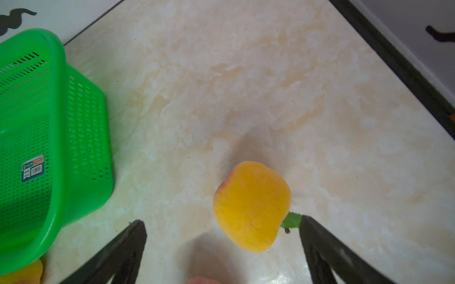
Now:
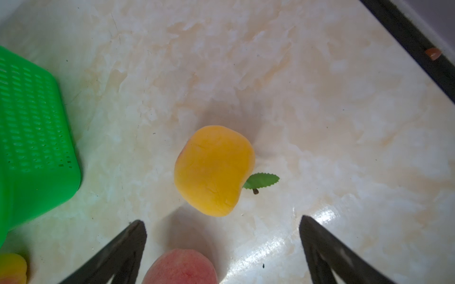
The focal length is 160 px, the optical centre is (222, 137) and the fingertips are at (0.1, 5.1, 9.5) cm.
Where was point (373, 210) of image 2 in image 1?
[403, 267]
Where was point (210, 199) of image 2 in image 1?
[251, 235]
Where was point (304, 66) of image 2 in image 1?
[336, 116]
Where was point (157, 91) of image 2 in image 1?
[196, 119]
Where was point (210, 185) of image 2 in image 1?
[254, 220]
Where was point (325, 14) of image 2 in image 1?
[357, 74]
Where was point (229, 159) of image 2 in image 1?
[272, 198]
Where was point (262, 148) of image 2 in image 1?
[292, 187]
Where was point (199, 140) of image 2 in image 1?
[244, 175]
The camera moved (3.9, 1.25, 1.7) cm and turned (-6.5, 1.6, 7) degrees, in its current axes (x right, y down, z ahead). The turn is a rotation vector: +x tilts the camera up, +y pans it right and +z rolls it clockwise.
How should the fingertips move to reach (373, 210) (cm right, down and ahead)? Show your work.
In image 1: (403, 267)
Lens distortion: small
With the camera's turn undone = (403, 267) rotated by (6.5, -1.6, -7) degrees = (393, 216)
Disparity in x = 393 - 373 = 20 px
Pixels from centre = 393 - 222 = 171 px
Depth = (focal length * move right - pixels from centre * move ahead) / disparity = (160 * 3.9 - 171 * 1.7) / 20 = (624 - 290.7) / 20 = 333.3 / 20 = 16.7 cm
Right of the camera: about 15.8 cm
Down from the camera: about 7.1 cm
Offset = (right, down, depth) - fingertips = (15.8, 7.1, 16.7) - (0.1, 5.1, 9.5) = (15.7, 2.0, 7.2) cm
Would the fingertips close on that exact spot? no
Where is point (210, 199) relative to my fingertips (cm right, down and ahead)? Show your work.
In image 1: (251, 235)
Lens distortion: small
With the camera's turn undone = (251, 235) rotated by (6.5, -1.6, -7) degrees = (255, 208)
Disparity in x = 255 - 210 = 45 px
Pixels from centre = 255 - 222 = 33 px
Depth = (focal length * move right - pixels from centre * move ahead) / disparity = (160 * 3.9 - 33 * 1.7) / 45 = (624 - 56.1) / 45 = 567.9 / 45 = 12.6 cm
Right of the camera: about -1.0 cm
Down from the camera: about 4.5 cm
Offset = (right, down, depth) - fingertips = (-1.0, 4.5, 12.6) - (0.1, 5.1, 9.5) = (-1.1, -0.6, 3.1) cm
Would the fingertips close on that exact spot? no
